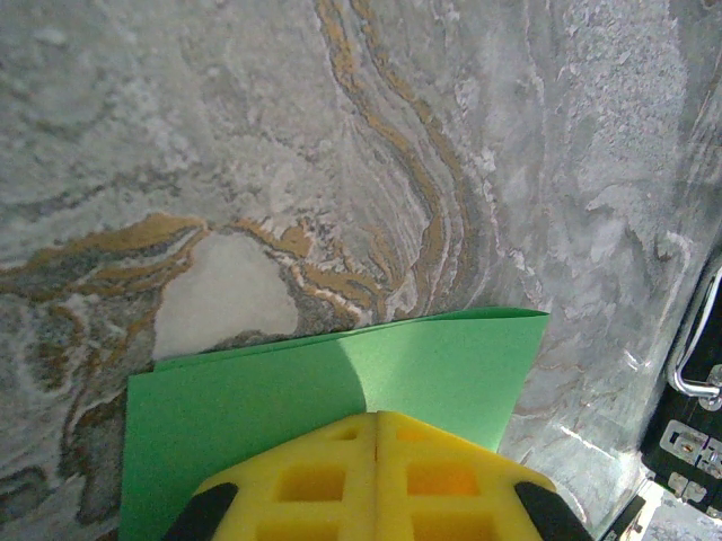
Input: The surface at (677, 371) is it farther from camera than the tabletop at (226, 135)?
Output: yes
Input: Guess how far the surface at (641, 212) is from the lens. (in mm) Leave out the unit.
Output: 162
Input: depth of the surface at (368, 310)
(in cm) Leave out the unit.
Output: 8.0
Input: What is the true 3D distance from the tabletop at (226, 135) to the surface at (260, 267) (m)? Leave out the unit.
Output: 0.018
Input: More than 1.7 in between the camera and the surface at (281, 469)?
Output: yes
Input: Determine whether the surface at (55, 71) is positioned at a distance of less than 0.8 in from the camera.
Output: no
